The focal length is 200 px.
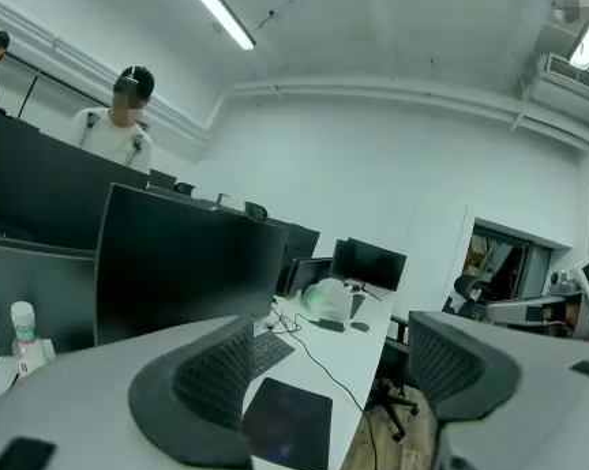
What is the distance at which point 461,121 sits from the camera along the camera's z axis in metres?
1.62

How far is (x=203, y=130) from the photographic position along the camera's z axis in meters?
2.84

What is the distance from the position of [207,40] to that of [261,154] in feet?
6.60

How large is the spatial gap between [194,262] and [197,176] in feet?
11.77

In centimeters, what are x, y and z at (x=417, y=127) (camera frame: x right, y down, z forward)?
(136.6, -122.3, 186.2)

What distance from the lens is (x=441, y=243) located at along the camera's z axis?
1679 millimetres

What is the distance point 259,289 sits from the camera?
2.122 feet

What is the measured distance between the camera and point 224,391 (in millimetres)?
71

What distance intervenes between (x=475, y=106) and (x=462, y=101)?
138 mm

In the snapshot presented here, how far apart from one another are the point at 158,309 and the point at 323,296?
0.87m

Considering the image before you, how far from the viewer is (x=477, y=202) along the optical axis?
1.52m

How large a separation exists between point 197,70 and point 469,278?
416.9cm

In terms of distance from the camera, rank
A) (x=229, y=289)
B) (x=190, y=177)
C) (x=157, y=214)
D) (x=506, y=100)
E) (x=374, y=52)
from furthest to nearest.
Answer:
(x=190, y=177), (x=374, y=52), (x=506, y=100), (x=229, y=289), (x=157, y=214)

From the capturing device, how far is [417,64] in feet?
5.53

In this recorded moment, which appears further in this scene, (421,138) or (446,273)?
(421,138)

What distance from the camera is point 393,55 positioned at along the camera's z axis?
5.532 feet

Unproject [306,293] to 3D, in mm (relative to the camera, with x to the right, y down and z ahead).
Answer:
(65, 361, 1253)

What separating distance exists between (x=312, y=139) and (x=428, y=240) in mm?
1858

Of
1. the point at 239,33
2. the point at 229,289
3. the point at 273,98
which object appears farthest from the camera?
the point at 273,98

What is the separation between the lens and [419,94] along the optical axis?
5.180 feet

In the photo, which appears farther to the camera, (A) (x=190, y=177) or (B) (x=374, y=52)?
(A) (x=190, y=177)

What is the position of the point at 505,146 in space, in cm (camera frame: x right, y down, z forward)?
(221.0, -92.2, 136.4)

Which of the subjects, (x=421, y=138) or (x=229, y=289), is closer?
(x=229, y=289)
